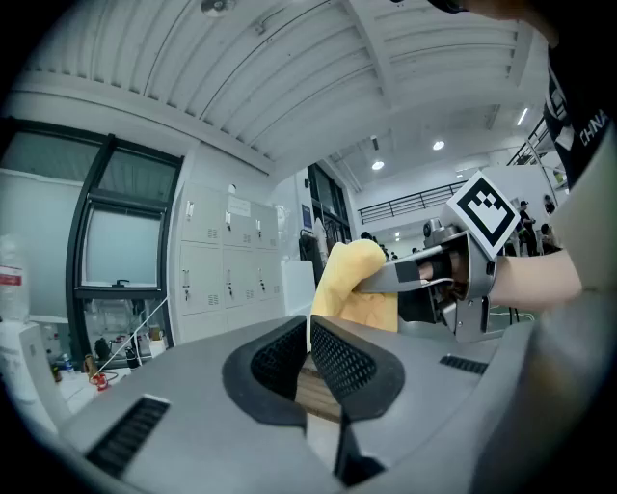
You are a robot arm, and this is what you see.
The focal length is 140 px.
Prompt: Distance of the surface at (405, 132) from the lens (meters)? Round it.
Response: 4.04 meters

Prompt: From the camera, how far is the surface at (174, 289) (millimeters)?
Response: 689 millimeters

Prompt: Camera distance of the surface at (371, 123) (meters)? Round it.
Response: 1.41 meters

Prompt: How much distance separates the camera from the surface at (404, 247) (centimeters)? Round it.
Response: 640 centimeters

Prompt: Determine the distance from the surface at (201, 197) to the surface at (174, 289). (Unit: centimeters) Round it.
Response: 66 centimeters

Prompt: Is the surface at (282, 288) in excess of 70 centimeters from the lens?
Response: yes

